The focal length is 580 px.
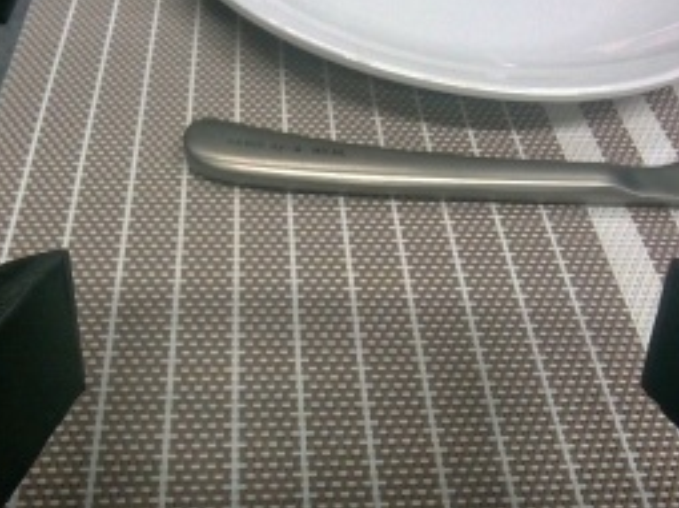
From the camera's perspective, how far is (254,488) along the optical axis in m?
0.104

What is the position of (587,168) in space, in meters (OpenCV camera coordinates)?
(0.064, -0.022, 0.152)

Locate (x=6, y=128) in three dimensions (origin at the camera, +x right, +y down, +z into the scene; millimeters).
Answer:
(-86, -32, 144)

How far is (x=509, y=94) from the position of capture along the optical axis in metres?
0.146

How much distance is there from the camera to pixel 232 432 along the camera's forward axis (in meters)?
0.109

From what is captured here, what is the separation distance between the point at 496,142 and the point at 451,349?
0.066 metres

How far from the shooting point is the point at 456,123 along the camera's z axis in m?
0.164

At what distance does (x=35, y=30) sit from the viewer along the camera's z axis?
0.166 metres

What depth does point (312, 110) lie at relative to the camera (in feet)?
0.525

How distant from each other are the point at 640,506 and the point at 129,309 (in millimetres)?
107

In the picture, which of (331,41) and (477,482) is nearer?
(477,482)

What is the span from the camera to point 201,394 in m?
0.112

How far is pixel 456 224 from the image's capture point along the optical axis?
14.3 centimetres

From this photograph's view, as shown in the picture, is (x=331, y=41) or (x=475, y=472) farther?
(x=331, y=41)

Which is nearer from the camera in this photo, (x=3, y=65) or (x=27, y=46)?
(x=27, y=46)

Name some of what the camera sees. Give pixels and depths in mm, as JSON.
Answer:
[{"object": "knife", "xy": [531, 176], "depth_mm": 151}]

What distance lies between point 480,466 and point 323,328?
4.1 cm

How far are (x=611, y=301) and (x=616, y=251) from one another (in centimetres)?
1.5
